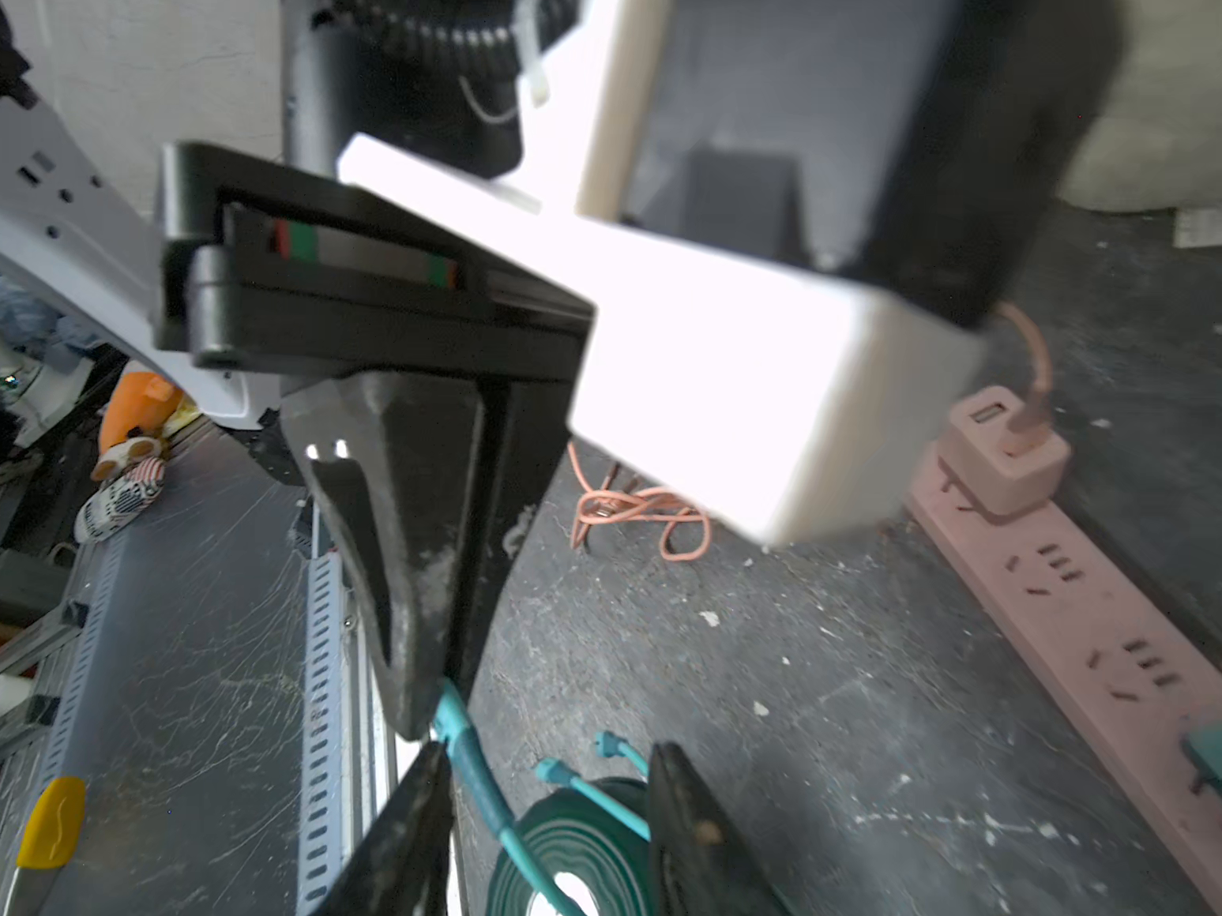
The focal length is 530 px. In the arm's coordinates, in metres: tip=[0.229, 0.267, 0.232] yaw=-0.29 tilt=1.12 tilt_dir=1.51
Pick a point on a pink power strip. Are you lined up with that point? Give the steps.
Pink power strip: pixel (1106, 635)
Spot straight below the gripper: (749, 822)
Gap right in the picture: about 0.155 m
Gap up in the picture: about 0.058 m
Picture right, in the arm's axes = (cos(yaw), sin(yaw)) = (cos(-0.29), sin(-0.29)) = (0.958, -0.286)
Picture up, in the arm's axes = (-sin(yaw), cos(yaw)) = (0.286, 0.958)
Move = gap right * picture right + gap up * picture up = 0.155 * (0.958, -0.286) + 0.058 * (0.286, 0.958) = (0.165, 0.011) m
Target = tip + move = (0.229, 0.267) + (0.165, 0.011) = (0.394, 0.278) m
Distance to move = sqrt(0.165^2 + 0.011^2) = 0.165 m
Lined up (within 0.02 m)? 0.165 >= 0.02, so no
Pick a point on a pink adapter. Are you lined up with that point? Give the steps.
Pink adapter: pixel (1003, 463)
Spot straight below the gripper: (749, 822)
Gap right in the picture: about 0.134 m
Gap up in the picture: about 0.114 m
Picture right, in the arm's axes = (cos(yaw), sin(yaw)) = (cos(-0.29), sin(-0.29)) = (0.958, -0.286)
Picture up, in the arm's axes = (-sin(yaw), cos(yaw)) = (0.286, 0.958)
Move = gap right * picture right + gap up * picture up = 0.134 * (0.958, -0.286) + 0.114 * (0.286, 0.958) = (0.161, 0.071) m
Target = tip + move = (0.229, 0.267) + (0.161, 0.071) = (0.390, 0.338) m
Distance to move = sqrt(0.161^2 + 0.071^2) = 0.176 m
Lined up (within 0.02 m)? 0.176 >= 0.02, so no
